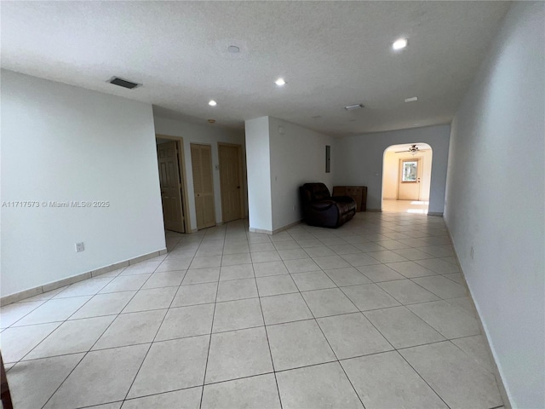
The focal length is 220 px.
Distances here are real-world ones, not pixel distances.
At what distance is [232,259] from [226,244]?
76 centimetres

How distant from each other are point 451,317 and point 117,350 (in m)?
2.75

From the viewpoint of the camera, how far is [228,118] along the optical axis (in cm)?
455

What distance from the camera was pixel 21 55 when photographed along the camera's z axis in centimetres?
205

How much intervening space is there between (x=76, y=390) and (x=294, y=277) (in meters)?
2.07

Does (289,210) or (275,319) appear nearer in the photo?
(275,319)

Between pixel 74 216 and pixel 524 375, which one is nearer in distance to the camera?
pixel 524 375

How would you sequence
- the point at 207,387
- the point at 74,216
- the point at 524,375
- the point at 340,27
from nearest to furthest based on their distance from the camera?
the point at 524,375
the point at 207,387
the point at 340,27
the point at 74,216

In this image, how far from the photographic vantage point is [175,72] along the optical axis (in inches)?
95.3

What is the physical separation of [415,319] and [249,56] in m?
2.81

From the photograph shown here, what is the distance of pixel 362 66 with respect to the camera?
93.6 inches

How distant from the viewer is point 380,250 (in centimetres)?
368

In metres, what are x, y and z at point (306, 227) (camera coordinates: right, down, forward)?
(0.79, 0.55, 5.28)

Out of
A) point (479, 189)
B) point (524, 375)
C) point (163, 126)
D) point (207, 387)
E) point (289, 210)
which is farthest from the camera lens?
point (289, 210)

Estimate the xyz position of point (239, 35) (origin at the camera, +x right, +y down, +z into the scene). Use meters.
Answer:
(-0.26, -1.36, 1.81)

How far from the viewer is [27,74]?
240 cm

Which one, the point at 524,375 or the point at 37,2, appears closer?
the point at 524,375

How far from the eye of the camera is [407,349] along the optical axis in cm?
162

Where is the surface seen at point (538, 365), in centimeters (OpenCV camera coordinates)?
(114, 69, 96)

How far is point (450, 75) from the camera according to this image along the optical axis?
2650 millimetres

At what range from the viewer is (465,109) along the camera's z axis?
128 inches

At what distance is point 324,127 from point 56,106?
4984 mm

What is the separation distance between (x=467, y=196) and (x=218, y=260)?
11.0 ft
